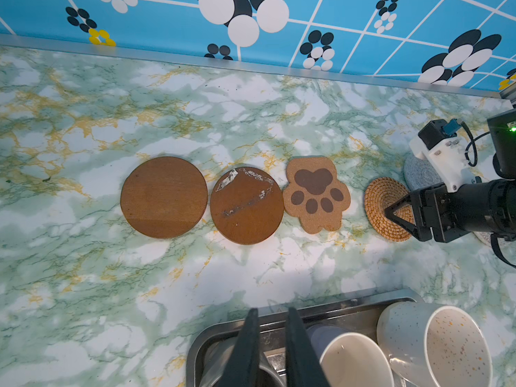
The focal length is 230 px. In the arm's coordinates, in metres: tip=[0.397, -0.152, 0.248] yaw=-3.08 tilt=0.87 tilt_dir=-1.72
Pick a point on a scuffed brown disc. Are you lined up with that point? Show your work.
Scuffed brown disc: at (164, 191)
Spot straight below the gripper: (226, 298)
Gap right in the picture ≈ -0.094 m
Gap up in the picture ≈ 0.129 m
Picture right, in the arm's axes = (cos(yaw), sin(yaw)) = (cos(-3.08), sin(-3.08)) = (-0.998, -0.062)
Picture up, in the arm's axes = (-sin(yaw), cos(yaw)) = (0.062, -0.998)
Move = gap right × picture right + gap up × picture up = -0.094 × (-0.998, -0.062) + 0.129 × (0.062, -0.998) = (0.102, -0.123) m
New position = tip + move = (0.397, -0.152) + (0.102, -0.123) = (0.499, -0.275) m
Length of the move = √(0.102² + (-0.123)²) = 0.160 m
Lined up (within 0.02 m)? 0.160 ≥ 0.02, so no
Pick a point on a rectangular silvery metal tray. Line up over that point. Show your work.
Rectangular silvery metal tray: at (354, 313)
Spot straight below the gripper: (226, 298)
Gap right in the picture ≈ 0.184 m
Gap up in the picture ≈ -0.022 m
Picture right, in the arm's axes = (cos(yaw), sin(yaw)) = (cos(-3.08), sin(-3.08)) = (-0.998, -0.062)
Picture up, in the arm's axes = (-sin(yaw), cos(yaw)) = (0.062, -0.998)
Move = gap right × picture right + gap up × picture up = 0.184 × (-0.998, -0.062) + (-0.022) × (0.062, -0.998) = (-0.185, 0.011) m
New position = tip + move = (0.397, -0.152) + (-0.185, 0.011) = (0.212, -0.141) m
Length of the move = √((-0.185)² + 0.011²) = 0.185 m
Already lined up (within 0.02 m)? 0.185 ≥ 0.02, so no
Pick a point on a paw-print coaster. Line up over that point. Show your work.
Paw-print coaster: at (315, 195)
Spot straight below the gripper: (226, 298)
Gap right in the picture ≈ 0.134 m
Gap up in the picture ≈ 0.141 m
Picture right, in the arm's axes = (cos(yaw), sin(yaw)) = (cos(-3.08), sin(-3.08)) = (-0.998, -0.062)
Picture up, in the arm's axes = (-sin(yaw), cos(yaw)) = (0.062, -0.998)
Move = gap right × picture right + gap up × picture up = 0.134 × (-0.998, -0.062) + 0.141 × (0.062, -0.998) = (-0.125, -0.149) m
New position = tip + move = (0.397, -0.152) + (-0.125, -0.149) = (0.272, -0.301) m
Length of the move = √((-0.125)² + (-0.149)²) = 0.194 m
Already lined up (within 0.02 m)? 0.194 ≥ 0.02, so no
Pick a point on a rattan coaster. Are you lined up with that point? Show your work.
Rattan coaster: at (385, 191)
Spot straight below the gripper: (226, 298)
Gap right in the picture ≈ 0.265 m
Gap up in the picture ≈ 0.157 m
Picture right, in the arm's axes = (cos(yaw), sin(yaw)) = (cos(-3.08), sin(-3.08)) = (-0.998, -0.062)
Picture up, in the arm's axes = (-sin(yaw), cos(yaw)) = (0.062, -0.998)
Move = gap right × picture right + gap up × picture up = 0.265 × (-0.998, -0.062) + 0.157 × (0.062, -0.998) = (-0.255, -0.173) m
New position = tip + move = (0.397, -0.152) + (-0.255, -0.173) = (0.142, -0.325) m
Length of the move = √((-0.255)² + (-0.173)²) = 0.308 m
Lined up (within 0.02 m)? 0.308 ≥ 0.02, so no
